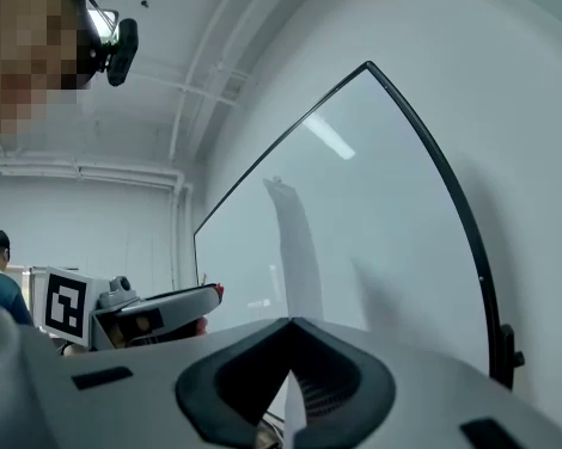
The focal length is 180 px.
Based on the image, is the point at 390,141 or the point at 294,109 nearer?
the point at 390,141

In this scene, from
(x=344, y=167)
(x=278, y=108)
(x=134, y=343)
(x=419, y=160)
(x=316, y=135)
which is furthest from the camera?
(x=278, y=108)

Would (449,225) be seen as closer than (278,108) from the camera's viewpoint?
Yes

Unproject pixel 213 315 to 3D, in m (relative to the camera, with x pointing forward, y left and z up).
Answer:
(0.800, 0.336, -0.446)

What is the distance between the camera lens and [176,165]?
2307 millimetres

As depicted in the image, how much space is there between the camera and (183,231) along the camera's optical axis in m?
2.12

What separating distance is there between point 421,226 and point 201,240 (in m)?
1.01

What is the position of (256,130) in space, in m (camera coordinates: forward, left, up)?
(1.386, 0.203, 0.767)

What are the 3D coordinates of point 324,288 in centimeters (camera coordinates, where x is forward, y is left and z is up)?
(35.6, -9.1, -13.3)

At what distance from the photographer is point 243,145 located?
1.56 meters

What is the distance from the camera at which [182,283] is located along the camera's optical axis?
188.7 centimetres

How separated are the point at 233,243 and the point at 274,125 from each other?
931 mm

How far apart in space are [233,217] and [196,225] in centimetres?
177.3

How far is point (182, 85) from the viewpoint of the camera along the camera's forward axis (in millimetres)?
1331

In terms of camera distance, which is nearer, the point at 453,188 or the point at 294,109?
the point at 453,188

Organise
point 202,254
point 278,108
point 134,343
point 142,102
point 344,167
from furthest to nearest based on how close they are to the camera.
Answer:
1. point 142,102
2. point 278,108
3. point 202,254
4. point 344,167
5. point 134,343

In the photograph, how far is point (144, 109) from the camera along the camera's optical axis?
178.3 centimetres

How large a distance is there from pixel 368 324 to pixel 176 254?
7.171 feet

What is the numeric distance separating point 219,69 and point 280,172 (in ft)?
5.55

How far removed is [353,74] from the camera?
33.4 centimetres

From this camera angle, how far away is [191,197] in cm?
228.8

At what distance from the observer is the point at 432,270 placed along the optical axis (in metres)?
0.21

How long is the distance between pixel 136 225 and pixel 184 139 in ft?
4.39
